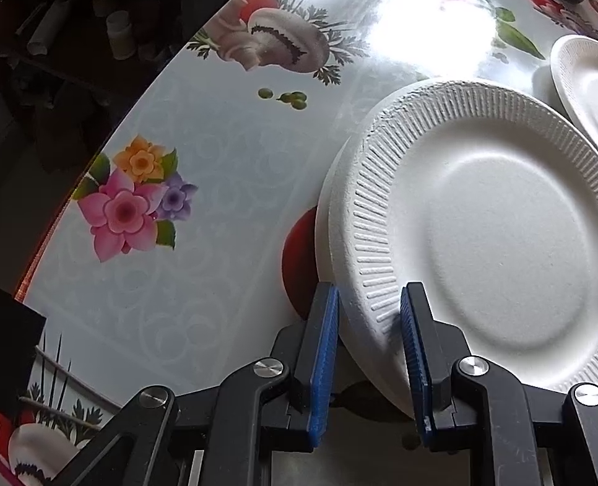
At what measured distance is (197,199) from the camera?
6.23 inches

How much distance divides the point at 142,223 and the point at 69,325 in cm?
5.4

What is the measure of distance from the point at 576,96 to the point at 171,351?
0.309 meters

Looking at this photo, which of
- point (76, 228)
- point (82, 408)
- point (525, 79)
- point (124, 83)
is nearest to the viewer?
point (82, 408)

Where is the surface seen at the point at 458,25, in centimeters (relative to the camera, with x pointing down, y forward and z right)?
(-16.4, 23.5, 11.6)

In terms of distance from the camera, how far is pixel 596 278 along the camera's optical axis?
0.150 metres

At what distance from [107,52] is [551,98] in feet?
2.114

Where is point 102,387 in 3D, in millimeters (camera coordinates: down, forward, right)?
(56, 125, -77)

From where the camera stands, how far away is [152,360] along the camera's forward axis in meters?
0.132

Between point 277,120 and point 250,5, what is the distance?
8.7cm

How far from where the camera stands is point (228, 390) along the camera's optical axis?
3.01 inches

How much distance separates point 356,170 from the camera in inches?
5.32

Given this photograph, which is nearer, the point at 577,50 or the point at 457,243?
the point at 457,243

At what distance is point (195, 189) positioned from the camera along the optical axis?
160mm

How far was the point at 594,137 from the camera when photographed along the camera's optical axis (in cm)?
19.9

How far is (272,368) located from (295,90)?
14.9 cm

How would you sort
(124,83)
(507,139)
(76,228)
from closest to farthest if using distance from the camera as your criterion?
(76,228) < (507,139) < (124,83)

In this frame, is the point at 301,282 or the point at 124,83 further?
the point at 124,83

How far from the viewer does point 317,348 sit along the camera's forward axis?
9.0 centimetres

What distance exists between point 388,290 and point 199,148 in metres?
0.104

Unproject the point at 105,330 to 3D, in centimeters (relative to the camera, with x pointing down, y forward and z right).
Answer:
(3.5, 13.3, -7.7)

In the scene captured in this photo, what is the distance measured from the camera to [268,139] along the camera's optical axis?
17.4 centimetres

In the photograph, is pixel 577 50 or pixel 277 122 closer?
pixel 277 122
